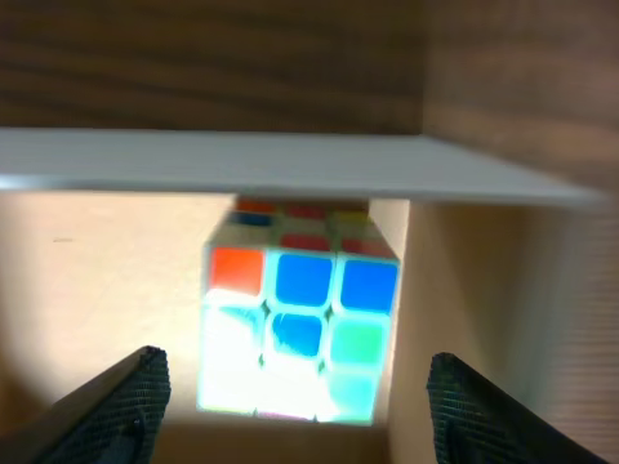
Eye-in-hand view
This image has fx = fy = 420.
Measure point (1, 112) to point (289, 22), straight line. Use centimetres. Roughly 11.6 cm.
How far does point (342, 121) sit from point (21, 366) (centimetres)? About 18.3 cm, straight-line.
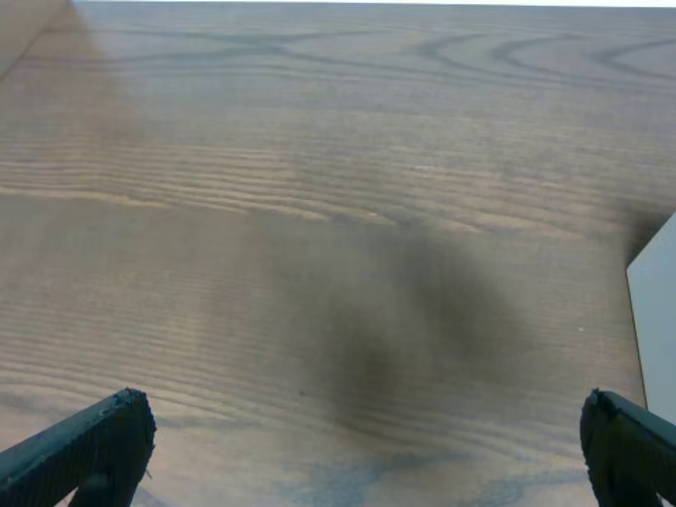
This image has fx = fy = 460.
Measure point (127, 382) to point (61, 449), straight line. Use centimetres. Roughly 31.2 cm.
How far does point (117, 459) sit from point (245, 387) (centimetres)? About 26.1 cm, straight-line.
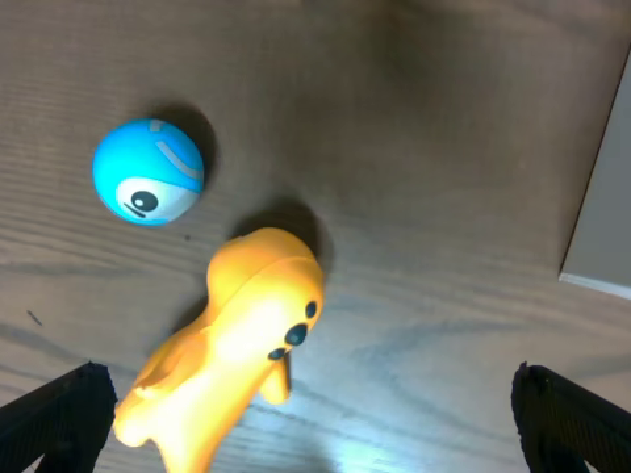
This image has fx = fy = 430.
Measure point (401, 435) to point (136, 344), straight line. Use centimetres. Roughly 18.1 cm.
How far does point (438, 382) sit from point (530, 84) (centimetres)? About 19.4 cm, straight-line.
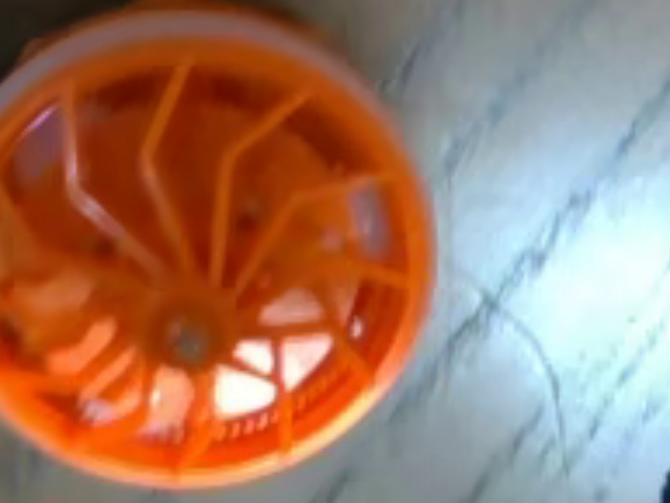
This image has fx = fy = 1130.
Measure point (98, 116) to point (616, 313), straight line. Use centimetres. Roughly 7.3 cm.
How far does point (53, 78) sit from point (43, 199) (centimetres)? About 1.2 cm, straight-line.
